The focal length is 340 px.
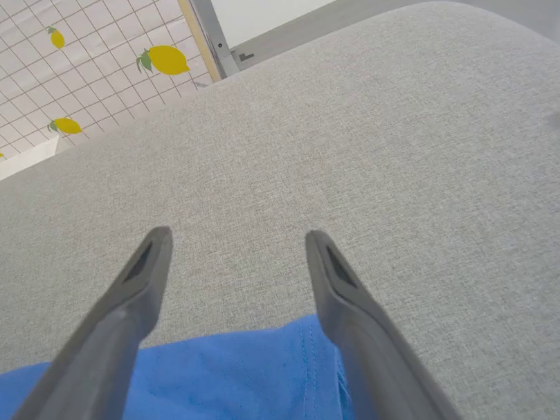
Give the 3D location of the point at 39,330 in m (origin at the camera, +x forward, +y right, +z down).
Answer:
(0.240, -0.186, 0.095)

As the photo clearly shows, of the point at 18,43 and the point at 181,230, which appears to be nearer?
the point at 181,230

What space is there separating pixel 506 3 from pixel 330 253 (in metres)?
1.18

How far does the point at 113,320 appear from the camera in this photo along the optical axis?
7.0 cm

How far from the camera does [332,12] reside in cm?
106.1

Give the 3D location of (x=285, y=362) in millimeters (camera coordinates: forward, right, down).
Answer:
(179, 3, 79)

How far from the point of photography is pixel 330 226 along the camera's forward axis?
242 mm

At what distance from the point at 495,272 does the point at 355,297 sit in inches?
6.56

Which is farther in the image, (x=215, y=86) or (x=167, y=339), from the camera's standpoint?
(x=215, y=86)

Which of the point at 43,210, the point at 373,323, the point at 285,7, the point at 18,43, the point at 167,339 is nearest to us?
the point at 373,323

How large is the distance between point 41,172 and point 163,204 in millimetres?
226

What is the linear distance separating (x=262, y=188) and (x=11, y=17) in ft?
2.57

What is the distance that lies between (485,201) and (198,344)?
7.94 inches

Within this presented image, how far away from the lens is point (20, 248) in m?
0.30

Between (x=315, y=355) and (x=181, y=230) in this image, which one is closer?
(x=315, y=355)

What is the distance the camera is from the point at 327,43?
412 millimetres

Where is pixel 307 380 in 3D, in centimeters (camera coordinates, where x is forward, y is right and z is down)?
(17.1, 1.3, 8.3)

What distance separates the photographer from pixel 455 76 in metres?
0.32

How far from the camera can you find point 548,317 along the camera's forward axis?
19.6 centimetres

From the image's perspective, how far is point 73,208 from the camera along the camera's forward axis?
318 mm

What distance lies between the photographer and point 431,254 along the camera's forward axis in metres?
0.22

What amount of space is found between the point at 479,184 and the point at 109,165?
335 mm

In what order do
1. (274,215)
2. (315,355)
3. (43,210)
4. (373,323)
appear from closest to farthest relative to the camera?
(373,323)
(315,355)
(274,215)
(43,210)
